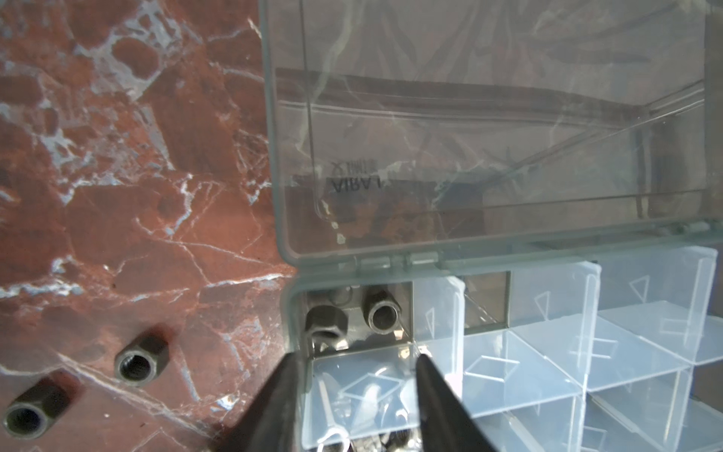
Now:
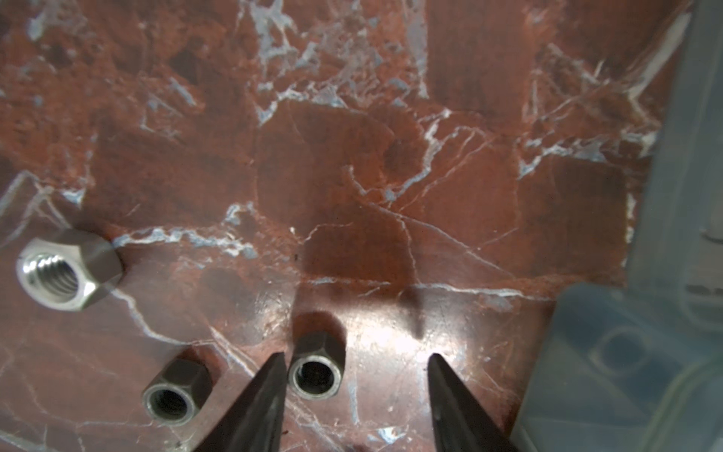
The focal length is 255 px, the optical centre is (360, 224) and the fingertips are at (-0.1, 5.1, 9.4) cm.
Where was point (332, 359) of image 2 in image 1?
[145, 350]
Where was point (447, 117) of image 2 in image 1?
[191, 178]
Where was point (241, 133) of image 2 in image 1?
[51, 212]
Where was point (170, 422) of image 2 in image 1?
[28, 436]
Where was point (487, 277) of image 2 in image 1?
[254, 269]
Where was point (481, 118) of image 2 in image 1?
[213, 175]
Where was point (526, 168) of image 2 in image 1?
[252, 198]
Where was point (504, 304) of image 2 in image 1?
[273, 284]
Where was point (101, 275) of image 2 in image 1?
out of view
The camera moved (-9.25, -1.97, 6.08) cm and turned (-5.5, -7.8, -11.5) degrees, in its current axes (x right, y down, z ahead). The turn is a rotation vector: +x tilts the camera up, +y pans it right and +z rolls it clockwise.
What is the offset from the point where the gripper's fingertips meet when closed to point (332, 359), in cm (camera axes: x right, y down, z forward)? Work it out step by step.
In image 1: (145, 350)
Lens distortion: small
Without the rotation = (145, 350) rotated by (5.5, 7.8, 11.5) degrees = (189, 275)
Disparity in x = 189 - 332 = -143 px
Pixels from centre = 189 - 360 = -171 px
Depth = (focal length × move right - pixels from centre × move ahead) / disparity = (255 × (-9.25) - (-171) × 6.08) / (-143) = (-2358.75 - (-1039.68)) / (-143) = -1319.07 / (-143) = 9.2 cm
Right of the camera ≈ -1.0 cm
Down from the camera ≈ 4.6 cm
From the fingertips = (right, down, depth) - fingertips = (-1.0, 4.6, 9.2) - (-0.1, 5.1, 9.4) = (-0.9, -0.5, -0.2) cm
Between the fingers? yes
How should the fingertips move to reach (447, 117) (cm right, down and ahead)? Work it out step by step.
In image 1: (191, 178)
Lens distortion: small
Without the rotation = (191, 178) rotated by (5.5, 7.8, 11.5) degrees = (247, 128)
Disparity in x = 247 - 447 = -200 px
Pixels from centre = 247 - 360 = -113 px
Depth = (focal length × move right - pixels from centre × move ahead) / disparity = (255 × (-9.25) - (-113) × 6.08) / (-200) = (-2358.75 - (-687.04)) / (-200) = -1671.71 / (-200) = 8.4 cm
Right of the camera ≈ 2.9 cm
Down from the camera ≈ -3.3 cm
From the fingertips = (right, down, depth) - fingertips = (2.9, -3.3, 8.4) - (-0.1, 5.1, 9.4) = (3.0, -8.4, -1.0) cm
Between the fingers? no
